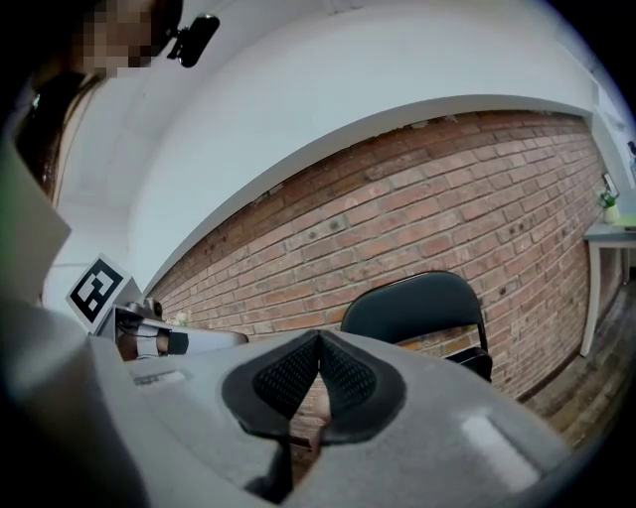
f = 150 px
| sensor-to-spot at <364, 204> distance (inches) | 18.5 |
| range to the spot at <319, 264> (inches) | 20.5 |
| point-to-point distance the spot at <235, 205>–the spot at <364, 204> (inches) | 19.4 |
| the spot at <338, 266> depth (from camera) (inches) | 19.7 |
